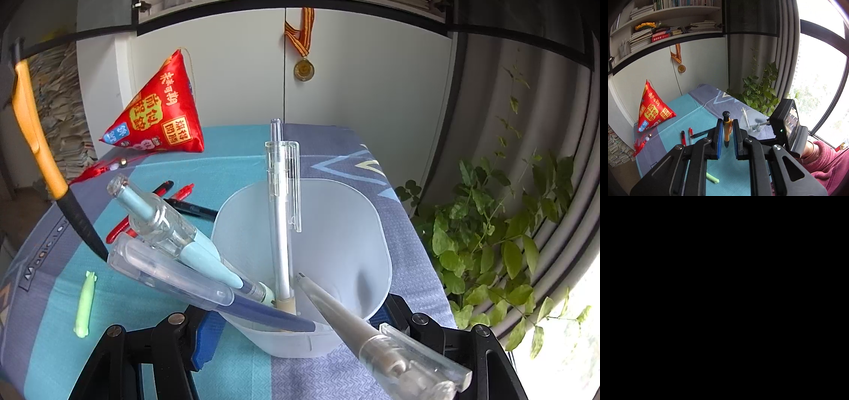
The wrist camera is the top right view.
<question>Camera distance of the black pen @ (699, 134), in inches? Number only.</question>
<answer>11.9</answer>
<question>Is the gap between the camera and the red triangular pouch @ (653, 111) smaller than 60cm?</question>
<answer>Yes.</answer>
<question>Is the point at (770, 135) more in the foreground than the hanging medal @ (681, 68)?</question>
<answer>Yes.</answer>
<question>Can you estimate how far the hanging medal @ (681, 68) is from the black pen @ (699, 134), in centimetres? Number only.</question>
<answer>52.2</answer>
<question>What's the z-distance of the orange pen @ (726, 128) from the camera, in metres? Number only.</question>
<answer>0.128</answer>
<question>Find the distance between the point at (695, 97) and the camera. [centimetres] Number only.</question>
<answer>49.6</answer>
